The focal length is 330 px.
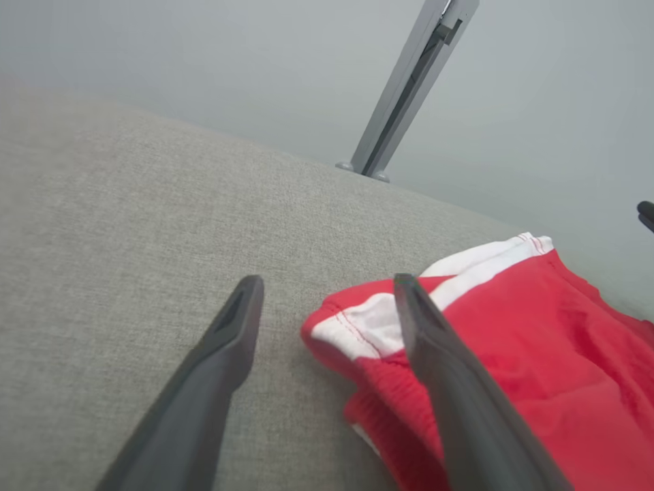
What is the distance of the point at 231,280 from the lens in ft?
0.555

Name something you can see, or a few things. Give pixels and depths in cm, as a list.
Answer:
- garment (526, 355): 18.3 cm

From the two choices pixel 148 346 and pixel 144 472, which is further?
pixel 148 346

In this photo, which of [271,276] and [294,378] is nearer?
[294,378]

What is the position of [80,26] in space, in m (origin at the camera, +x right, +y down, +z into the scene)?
(-0.351, -0.312, 0.478)

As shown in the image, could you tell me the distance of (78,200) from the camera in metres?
0.175

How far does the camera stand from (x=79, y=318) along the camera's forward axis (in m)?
0.130

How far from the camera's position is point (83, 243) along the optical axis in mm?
156

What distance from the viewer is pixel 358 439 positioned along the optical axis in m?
0.132

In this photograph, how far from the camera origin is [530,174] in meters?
0.653

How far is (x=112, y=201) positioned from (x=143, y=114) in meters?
0.130

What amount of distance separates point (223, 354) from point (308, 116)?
21.85 inches

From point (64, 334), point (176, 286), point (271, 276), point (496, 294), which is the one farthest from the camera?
point (496, 294)

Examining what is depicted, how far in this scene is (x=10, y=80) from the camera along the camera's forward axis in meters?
0.246

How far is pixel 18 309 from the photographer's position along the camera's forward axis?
12.5cm

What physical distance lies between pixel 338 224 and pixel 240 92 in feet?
1.333

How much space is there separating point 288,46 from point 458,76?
0.894 ft

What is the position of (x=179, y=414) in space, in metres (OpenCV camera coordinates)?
(-0.027, 0.031, 0.060)
